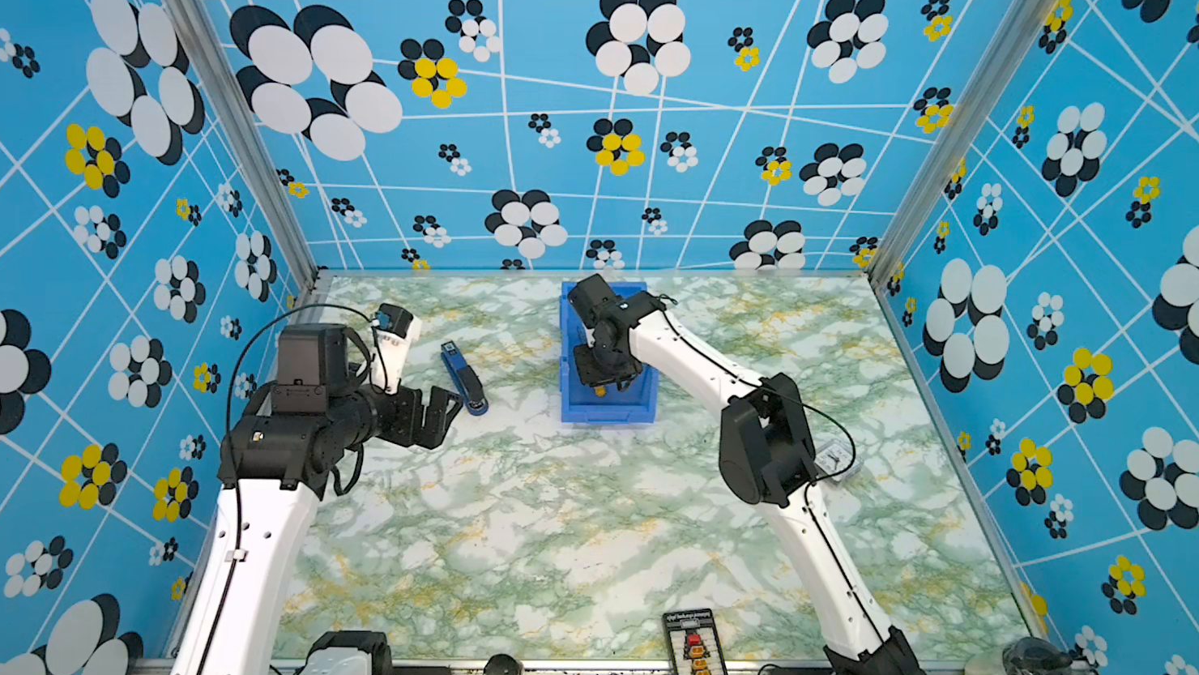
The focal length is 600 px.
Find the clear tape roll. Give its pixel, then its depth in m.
(1017, 673), 0.674 m
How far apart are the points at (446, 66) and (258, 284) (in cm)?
52.7
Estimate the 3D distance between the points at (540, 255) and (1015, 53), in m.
0.830
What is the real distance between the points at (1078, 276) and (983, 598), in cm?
45.4
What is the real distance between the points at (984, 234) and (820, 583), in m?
0.669
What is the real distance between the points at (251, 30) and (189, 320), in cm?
44.2
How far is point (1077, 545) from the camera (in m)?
0.787
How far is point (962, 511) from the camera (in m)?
0.904
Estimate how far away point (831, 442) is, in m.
0.954
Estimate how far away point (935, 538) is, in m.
0.880
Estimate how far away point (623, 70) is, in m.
0.947
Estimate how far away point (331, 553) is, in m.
0.876
